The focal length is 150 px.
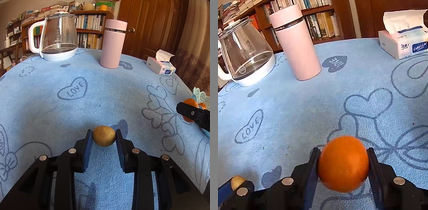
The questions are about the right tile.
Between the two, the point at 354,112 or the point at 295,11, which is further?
the point at 295,11

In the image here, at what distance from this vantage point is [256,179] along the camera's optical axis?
18.6 cm

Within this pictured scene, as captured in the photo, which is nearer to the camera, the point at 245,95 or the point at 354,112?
the point at 354,112

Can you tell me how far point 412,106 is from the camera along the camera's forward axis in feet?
0.65

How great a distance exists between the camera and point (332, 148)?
0.10 m

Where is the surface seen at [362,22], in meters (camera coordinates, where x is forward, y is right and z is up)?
(1.113, 0.305, 0.689)

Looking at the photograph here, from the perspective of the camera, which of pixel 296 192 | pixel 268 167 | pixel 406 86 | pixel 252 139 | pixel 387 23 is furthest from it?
pixel 387 23

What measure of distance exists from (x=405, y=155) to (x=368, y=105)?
0.10 meters

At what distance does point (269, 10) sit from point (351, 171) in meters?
1.59

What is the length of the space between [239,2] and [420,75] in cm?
188.2

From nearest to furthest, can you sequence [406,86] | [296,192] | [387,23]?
[296,192]
[406,86]
[387,23]

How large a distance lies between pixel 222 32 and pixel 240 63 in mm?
118

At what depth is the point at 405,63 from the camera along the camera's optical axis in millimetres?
277

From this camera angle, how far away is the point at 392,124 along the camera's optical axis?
187 millimetres

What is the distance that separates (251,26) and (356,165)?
0.45m

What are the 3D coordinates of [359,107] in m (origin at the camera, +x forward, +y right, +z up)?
(0.226, 0.054, -0.004)

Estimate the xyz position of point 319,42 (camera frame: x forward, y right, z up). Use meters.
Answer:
(1.188, -0.038, 0.509)

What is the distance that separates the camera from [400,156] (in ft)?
0.50

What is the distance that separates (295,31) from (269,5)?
51.66 inches

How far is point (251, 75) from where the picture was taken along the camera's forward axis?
40.1cm

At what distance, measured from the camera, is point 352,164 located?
0.297ft

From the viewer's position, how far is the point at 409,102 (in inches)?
8.01

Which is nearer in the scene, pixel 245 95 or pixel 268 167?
pixel 268 167
